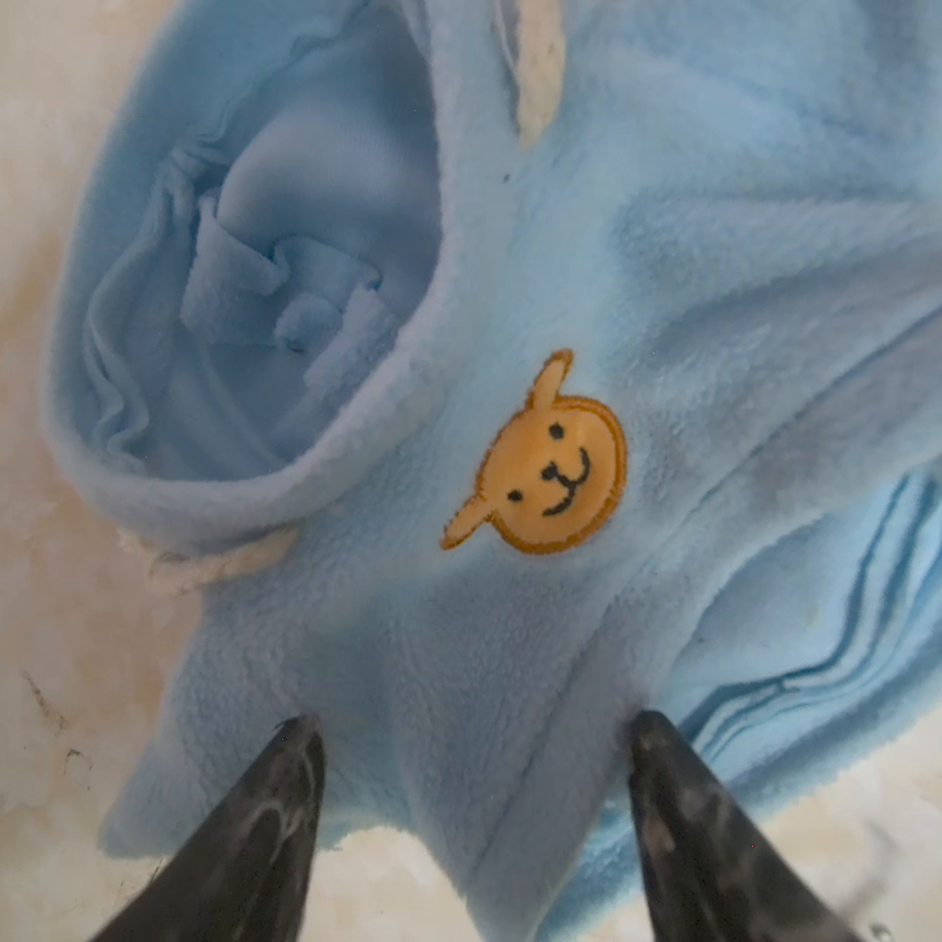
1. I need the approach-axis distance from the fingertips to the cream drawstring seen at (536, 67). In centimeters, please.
Projected onto the approach axis, the distance from the fingertips to the cream drawstring seen at (536, 67) comes to 2.3 cm.
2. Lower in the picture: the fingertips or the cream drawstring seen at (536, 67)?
The fingertips are lower in the picture.
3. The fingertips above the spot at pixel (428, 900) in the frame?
Yes.
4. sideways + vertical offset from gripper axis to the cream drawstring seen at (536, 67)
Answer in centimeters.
In the gripper's own frame, pointing the fingers straight at the cream drawstring seen at (536, 67) calls for a shift of 1.0 cm to the right and 9.9 cm up.
